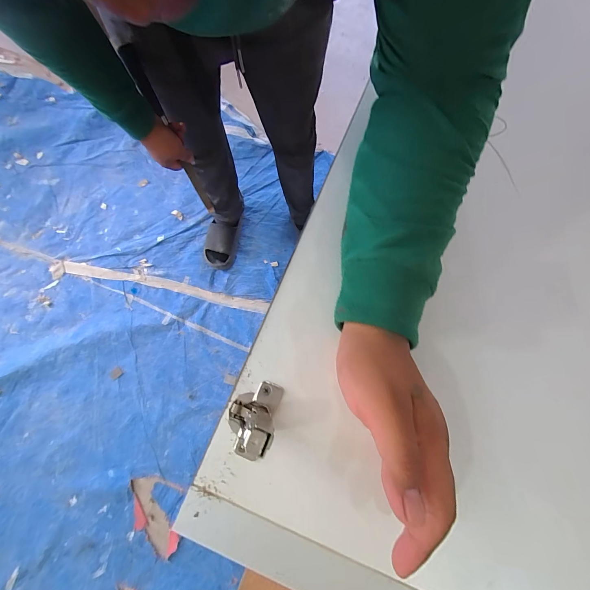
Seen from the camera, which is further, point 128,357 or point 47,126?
point 47,126

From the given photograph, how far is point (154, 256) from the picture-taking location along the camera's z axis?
1.110 meters

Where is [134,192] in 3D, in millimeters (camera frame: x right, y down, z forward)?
(-634, -405, 1164)

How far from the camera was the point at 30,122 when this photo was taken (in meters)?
1.219

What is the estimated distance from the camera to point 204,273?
1096 mm

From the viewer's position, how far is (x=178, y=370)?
40.18 inches

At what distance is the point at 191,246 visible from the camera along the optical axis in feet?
3.683

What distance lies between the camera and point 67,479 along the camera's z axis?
93.7cm

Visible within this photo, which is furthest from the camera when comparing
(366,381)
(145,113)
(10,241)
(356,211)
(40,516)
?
(10,241)

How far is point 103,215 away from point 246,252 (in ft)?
1.894

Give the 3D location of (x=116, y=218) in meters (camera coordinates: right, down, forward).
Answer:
(-0.685, -0.293, 1.136)

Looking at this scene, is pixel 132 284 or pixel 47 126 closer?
pixel 132 284

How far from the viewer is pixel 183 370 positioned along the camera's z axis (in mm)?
1021

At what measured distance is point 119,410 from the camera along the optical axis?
3.249 ft

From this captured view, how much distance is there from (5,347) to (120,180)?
71.7 centimetres

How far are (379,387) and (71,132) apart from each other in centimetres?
157.3

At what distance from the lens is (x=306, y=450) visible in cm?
24.6

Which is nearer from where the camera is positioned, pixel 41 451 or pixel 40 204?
pixel 41 451

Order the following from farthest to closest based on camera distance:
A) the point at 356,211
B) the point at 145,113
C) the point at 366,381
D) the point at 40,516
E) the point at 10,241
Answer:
the point at 10,241
the point at 40,516
the point at 145,113
the point at 356,211
the point at 366,381

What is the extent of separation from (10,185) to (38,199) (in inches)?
5.68

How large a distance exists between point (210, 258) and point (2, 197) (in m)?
0.867

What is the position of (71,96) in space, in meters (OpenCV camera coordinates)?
(-0.920, -0.819, 1.218)

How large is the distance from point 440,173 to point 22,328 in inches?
53.49
